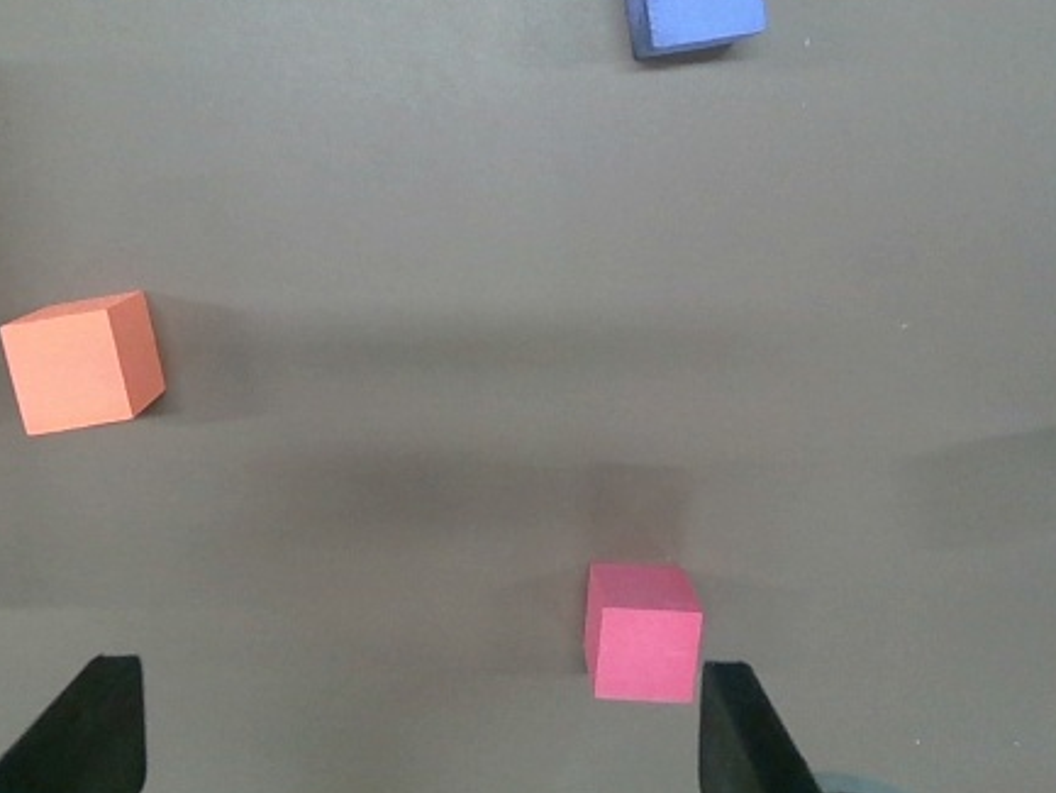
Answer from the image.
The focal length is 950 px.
the orange block width across: 7.8 cm
depth reading for the orange block: 50.6 cm
